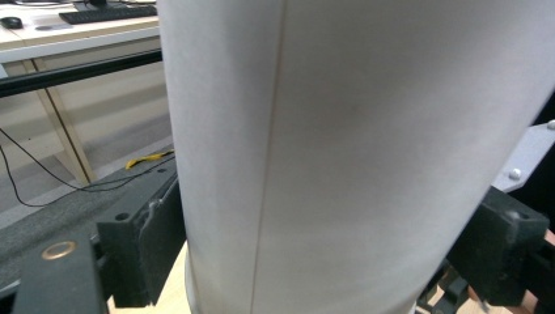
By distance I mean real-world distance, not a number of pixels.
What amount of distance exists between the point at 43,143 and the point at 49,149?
0.043 m

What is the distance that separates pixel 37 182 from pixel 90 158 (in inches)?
12.34

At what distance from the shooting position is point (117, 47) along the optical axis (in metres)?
1.293

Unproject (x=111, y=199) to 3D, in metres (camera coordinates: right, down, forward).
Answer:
(-0.845, 0.215, 1.437)

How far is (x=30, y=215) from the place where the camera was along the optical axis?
1308 mm

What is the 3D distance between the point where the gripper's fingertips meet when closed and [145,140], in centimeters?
195.4

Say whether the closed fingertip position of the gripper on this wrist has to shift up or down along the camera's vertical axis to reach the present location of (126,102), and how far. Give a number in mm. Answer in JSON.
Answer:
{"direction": "up", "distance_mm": 298}

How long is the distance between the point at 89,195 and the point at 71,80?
777 mm

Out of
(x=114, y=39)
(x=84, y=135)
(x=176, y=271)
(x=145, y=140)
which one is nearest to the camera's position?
(x=176, y=271)

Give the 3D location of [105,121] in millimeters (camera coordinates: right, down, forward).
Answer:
(-889, -187, 1454)

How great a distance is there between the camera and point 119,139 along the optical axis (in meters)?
1.824

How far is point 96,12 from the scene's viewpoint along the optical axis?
4.411ft

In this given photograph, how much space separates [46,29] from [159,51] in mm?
538

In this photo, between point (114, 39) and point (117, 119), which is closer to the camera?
point (114, 39)

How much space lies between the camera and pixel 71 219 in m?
1.316

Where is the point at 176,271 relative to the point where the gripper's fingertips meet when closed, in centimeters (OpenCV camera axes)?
(-18.4, 18.8, 37.0)

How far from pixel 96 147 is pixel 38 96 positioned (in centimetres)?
58.8

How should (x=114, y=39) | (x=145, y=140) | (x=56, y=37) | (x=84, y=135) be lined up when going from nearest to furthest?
(x=56, y=37)
(x=114, y=39)
(x=84, y=135)
(x=145, y=140)

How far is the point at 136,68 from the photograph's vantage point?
4.839 feet

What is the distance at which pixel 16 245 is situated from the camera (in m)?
1.185

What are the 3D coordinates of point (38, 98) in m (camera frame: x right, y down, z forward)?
(-1.004, -0.246, 1.181)

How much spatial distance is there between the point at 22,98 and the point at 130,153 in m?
0.644

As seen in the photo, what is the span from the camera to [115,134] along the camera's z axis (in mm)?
1852

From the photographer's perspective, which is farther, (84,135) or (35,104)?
(84,135)

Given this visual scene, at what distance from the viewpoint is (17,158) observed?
120.0 centimetres
